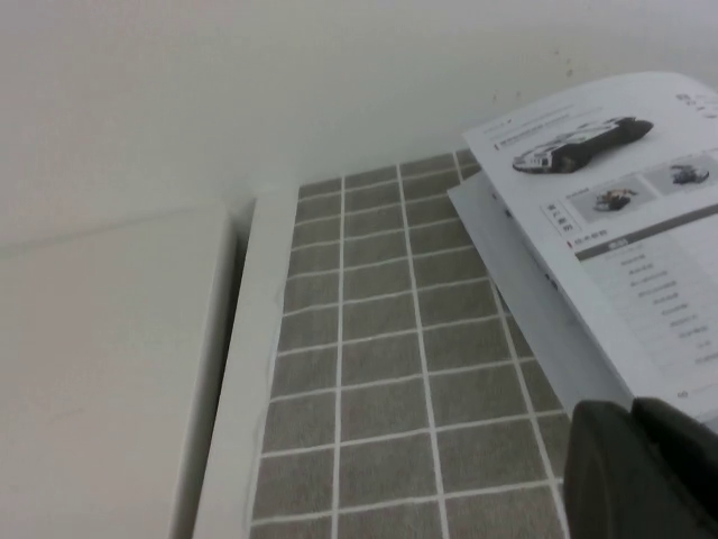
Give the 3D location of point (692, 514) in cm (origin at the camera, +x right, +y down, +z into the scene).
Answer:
(3.8, 2.7, 7.6)

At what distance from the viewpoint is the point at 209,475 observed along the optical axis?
37.3 centimetres

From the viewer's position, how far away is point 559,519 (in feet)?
0.98

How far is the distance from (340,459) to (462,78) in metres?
0.36

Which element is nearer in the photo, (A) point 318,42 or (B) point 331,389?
(B) point 331,389

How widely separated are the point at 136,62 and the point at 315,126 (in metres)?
0.16

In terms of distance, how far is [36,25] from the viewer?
1.755 ft

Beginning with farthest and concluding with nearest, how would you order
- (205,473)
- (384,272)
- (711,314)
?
1. (384,272)
2. (205,473)
3. (711,314)

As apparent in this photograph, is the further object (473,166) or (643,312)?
(473,166)

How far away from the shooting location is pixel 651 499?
79 millimetres

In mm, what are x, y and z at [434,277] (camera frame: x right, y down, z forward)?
(56, 0, 470)

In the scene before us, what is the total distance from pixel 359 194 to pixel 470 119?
0.388ft

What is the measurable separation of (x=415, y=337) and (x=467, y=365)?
0.144ft

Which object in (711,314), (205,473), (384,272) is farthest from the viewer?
(384,272)

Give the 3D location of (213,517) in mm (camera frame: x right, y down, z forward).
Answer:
(-72, 122, 348)

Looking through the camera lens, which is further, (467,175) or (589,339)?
(467,175)

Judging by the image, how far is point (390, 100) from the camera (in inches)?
23.17

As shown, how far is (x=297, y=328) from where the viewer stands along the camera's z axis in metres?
0.46

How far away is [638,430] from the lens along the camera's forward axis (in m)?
0.10

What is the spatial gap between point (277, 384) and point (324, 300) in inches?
3.33

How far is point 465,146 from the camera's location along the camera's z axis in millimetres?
618

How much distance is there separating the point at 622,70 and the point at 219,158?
0.36 m

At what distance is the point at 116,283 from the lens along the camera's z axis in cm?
57.7
